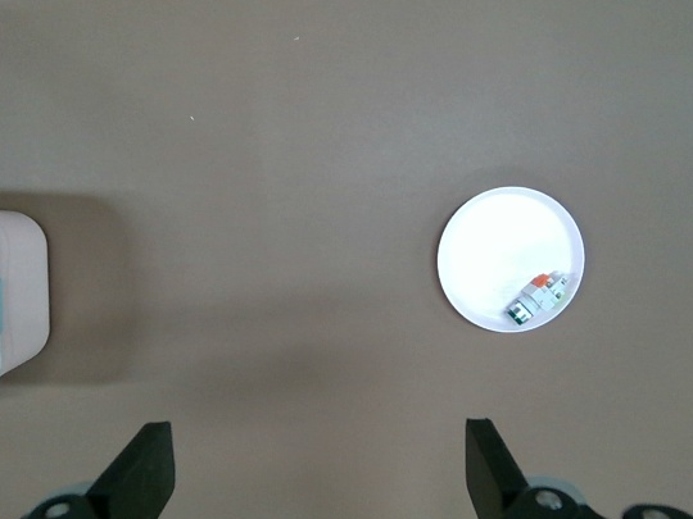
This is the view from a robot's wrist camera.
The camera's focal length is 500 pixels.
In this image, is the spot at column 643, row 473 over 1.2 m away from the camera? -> no
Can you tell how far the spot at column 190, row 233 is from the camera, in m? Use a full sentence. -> In this image, the depth of the spot at column 190, row 233 is roughly 0.649 m.
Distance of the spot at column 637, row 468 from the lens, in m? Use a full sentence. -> The camera sees the spot at column 637, row 468 at a depth of 0.658 m.
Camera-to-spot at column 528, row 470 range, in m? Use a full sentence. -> Relative to the camera, the spot at column 528, row 470 sits at a depth of 0.663 m.
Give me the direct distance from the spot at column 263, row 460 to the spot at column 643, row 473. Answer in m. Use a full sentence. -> A string stretched from the spot at column 263, row 460 to the spot at column 643, row 473 would measure 0.509 m.
